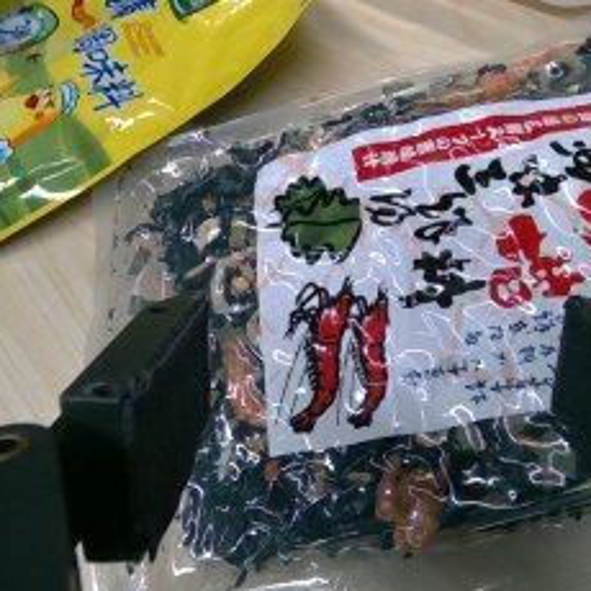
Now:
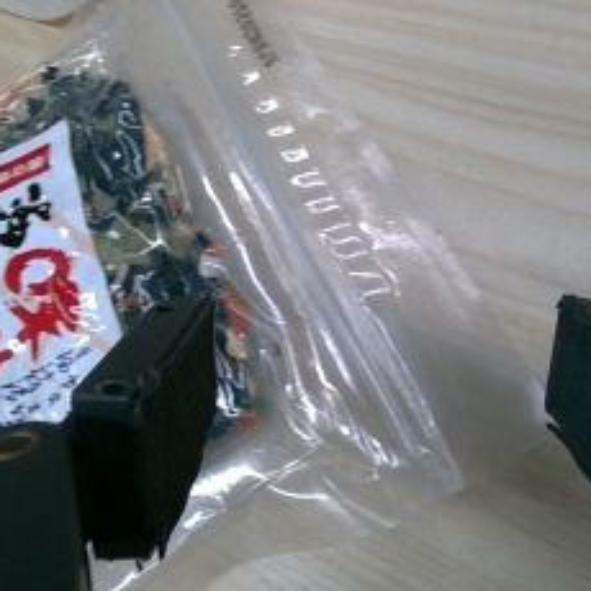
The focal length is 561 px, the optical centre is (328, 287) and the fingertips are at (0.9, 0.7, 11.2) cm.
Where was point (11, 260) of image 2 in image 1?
[585, 192]
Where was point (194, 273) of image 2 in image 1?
out of view
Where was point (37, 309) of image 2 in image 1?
out of view
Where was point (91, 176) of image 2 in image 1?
out of view
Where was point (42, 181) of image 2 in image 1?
out of view
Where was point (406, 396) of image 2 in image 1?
out of view
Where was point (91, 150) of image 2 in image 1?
out of view
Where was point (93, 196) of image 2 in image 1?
out of view
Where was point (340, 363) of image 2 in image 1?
out of view
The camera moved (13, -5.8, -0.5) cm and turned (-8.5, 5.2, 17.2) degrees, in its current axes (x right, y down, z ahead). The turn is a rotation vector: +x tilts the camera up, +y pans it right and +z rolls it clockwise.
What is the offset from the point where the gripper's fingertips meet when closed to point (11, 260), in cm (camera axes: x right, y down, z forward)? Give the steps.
Match in image 1: (585, 192)
Lens distortion: small
Without the rotation = (585, 192) rotated by (8.5, -5.2, -17.2) degrees = (485, 43)
Parallax in x = 485 − 11 = 474 px
Pixels from centre = 485 − 328 = 157 px
Depth = (focal length × move right − pixels from centre × move ahead) ÷ parallax = (561 × 13 − 157 × (-0.5)) ÷ 474 = (7293 − (-78.5)) ÷ 474 = 7371.5 ÷ 474 = 15.6 cm
Right of the camera = (x − centre x) × depth ÷ focal length = (11 − 328) × 15.6 ÷ 561 = -8.8 cm
Down from the camera = (y − centre y) × depth ÷ focal length = (260 − 287) × 15.6 ÷ 561 = -0.8 cm
From the fingertips = (right, down, depth) − fingertips = (-8.8, -0.8, 15.6) − (0.9, 0.7, 11.2) = (-9.7, -1.5, 4.4) cm
Between the fingers? no
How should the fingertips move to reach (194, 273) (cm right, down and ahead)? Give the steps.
Match in image 1: out of view, so can't triangulate
Estimated depth ≈ 14.7 cm
Right of the camera = (x − centre x) × depth ÷ focal length = (194 − 328) × 14.7 ÷ 561 = -3.5 cm
Down from the camera = (y − centre y) × depth ÷ focal length = (273 − 287) × 14.7 ÷ 561 = -0.4 cm
From the fingertips = (right, down, depth) − fingertips = (-3.5, -0.4, 14.7) − (0.9, 0.7, 11.2) = (-4.4, -1.1, 3.5) cm
Between the fingers? no
